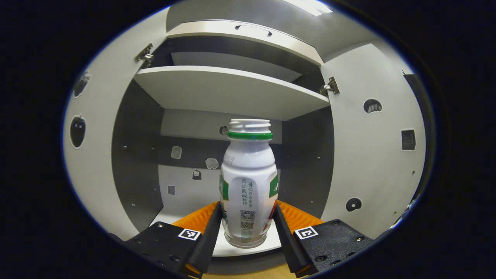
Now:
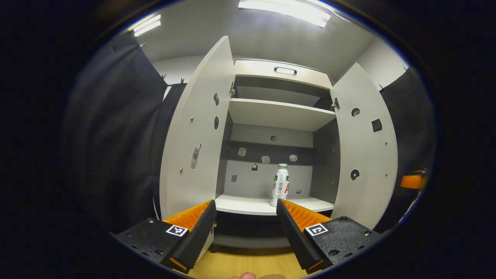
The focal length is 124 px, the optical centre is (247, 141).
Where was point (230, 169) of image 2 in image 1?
[164, 177]
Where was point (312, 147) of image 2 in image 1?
[280, 142]
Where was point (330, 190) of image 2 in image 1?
[311, 210]
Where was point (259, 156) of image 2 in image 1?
[201, 159]
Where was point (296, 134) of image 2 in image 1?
hidden
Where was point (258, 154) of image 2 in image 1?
[200, 156]
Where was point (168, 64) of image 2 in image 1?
out of view
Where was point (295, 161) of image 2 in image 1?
hidden
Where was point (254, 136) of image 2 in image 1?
[194, 127]
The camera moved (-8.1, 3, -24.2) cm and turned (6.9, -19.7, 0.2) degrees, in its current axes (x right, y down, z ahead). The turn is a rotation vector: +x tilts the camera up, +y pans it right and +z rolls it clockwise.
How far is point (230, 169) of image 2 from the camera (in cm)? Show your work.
Match in image 1: (164, 177)
Lens distortion: too large to triangulate
Depth by eye ≈ 66.7 cm
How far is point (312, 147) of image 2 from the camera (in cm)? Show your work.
Match in image 1: (280, 142)
Lens distortion: too large to triangulate
Depth by eye ≈ 68.6 cm
